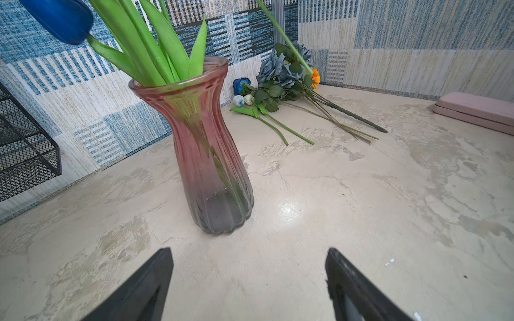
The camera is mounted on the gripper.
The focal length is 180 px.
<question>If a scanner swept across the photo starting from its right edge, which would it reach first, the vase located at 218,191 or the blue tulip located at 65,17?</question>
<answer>The vase.</answer>
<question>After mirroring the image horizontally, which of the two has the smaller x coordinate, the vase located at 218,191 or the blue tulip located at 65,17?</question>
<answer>The vase.</answer>
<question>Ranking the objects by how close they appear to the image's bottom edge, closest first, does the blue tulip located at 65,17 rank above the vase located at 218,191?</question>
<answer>No.</answer>
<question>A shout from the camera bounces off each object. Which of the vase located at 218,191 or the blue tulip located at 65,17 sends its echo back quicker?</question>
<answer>The blue tulip.</answer>
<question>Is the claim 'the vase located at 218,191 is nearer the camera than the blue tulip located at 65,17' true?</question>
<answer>No.</answer>
